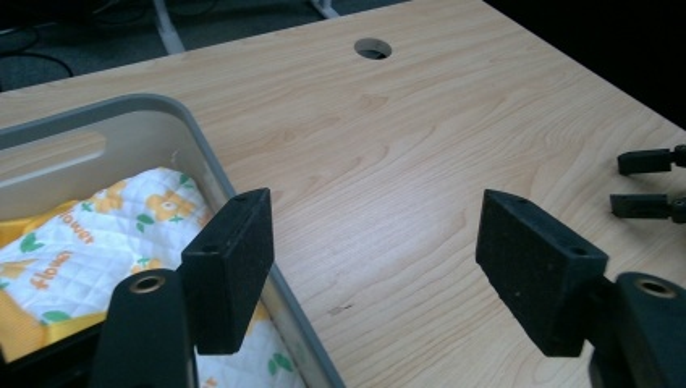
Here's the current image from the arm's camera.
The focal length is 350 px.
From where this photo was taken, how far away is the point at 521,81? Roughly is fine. It's roughly 44 cm from the lens.
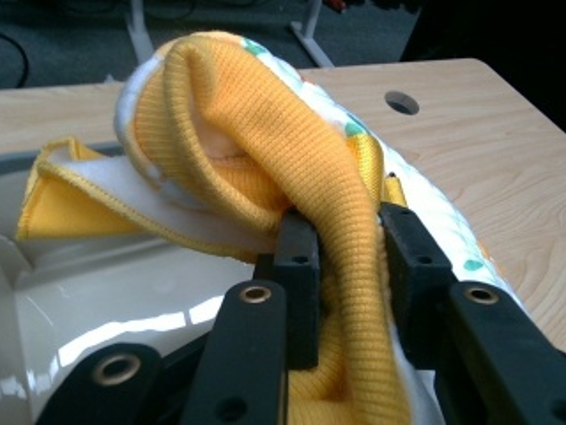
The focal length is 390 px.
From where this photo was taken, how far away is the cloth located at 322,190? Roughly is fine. It's roughly 9 cm from the lens.
